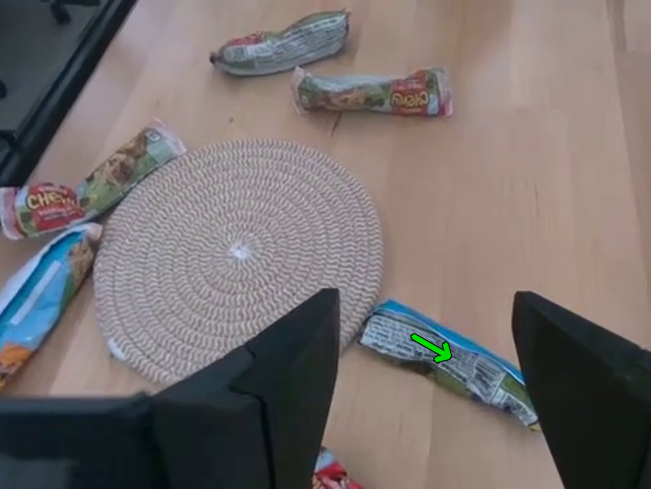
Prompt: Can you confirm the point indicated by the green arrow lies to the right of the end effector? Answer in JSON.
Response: {"value": true}

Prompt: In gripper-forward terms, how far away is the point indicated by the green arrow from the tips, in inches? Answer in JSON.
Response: {"value_in": 4.8}

